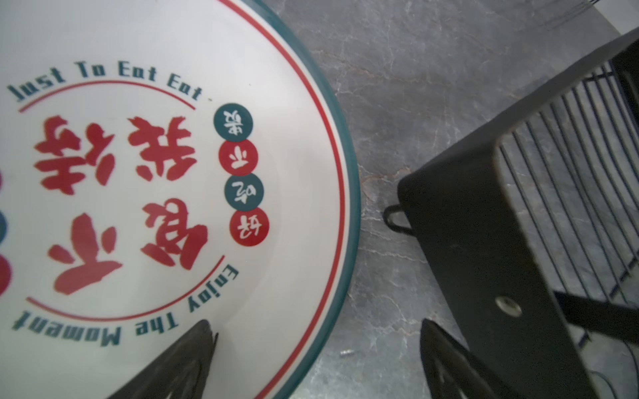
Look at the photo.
Which one is farther, camera-wise: point (345,54) or point (50,74)?
point (345,54)
Which one is farther, camera-wise: point (94,211) or point (372,282)?
point (372,282)
I'd like to know the distance between point (94,211) and point (50,74). (Unit: millimetres) Roughly is fine.
approx. 56 mm
is point (492,242) closer than 160 mm to the camera
(Y/N)
Y
Could you estimate how far point (502,218) is from the camera? (Unit: millimetres) Roughly is fine.
approx. 75 mm
For this image, determine the depth of point (108,278). (Unit: millimetres) Roughly is fine.
approx. 91 mm
